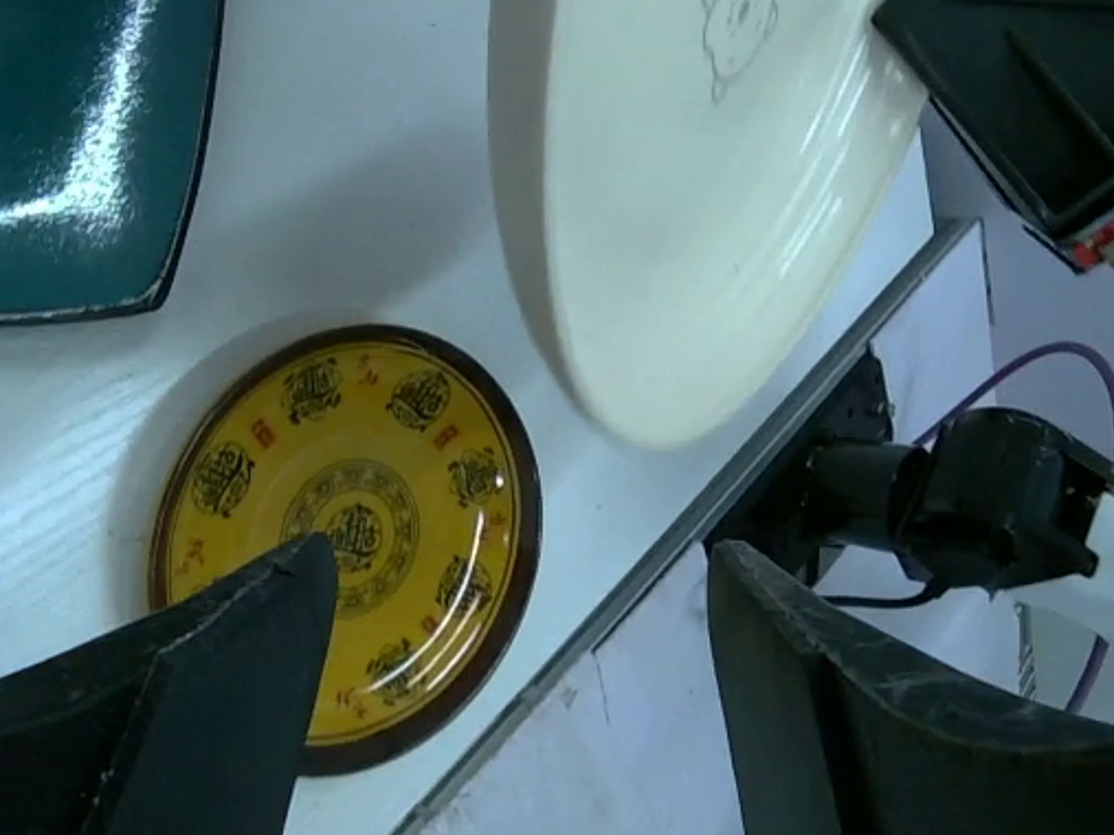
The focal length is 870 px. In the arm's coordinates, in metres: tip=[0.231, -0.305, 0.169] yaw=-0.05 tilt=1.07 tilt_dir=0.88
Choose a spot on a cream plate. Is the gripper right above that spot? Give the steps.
Cream plate: at (704, 113)
Spot straight below the gripper: (170, 483)
Gap right in the image ≈ 0.066 m
Gap up in the image ≈ 0.089 m
Image right, in the arm's axes = (cos(yaw), sin(yaw)) = (cos(-0.05), sin(-0.05)) = (0.999, -0.050)
Image up, in the arm's axes = (-sin(yaw), cos(yaw)) = (0.050, 0.999)
Move = gap right · image right + gap up · image up = 0.066 · (0.999, -0.050) + 0.089 · (0.050, 0.999) = (0.070, 0.086) m
Goal = tip + move = (0.231, -0.305) + (0.070, 0.086) = (0.301, -0.219) m
Distance to move = √(0.070² + 0.086²) = 0.111 m
Lined up (within 0.02 m)? 0.111 ≥ 0.02, so no
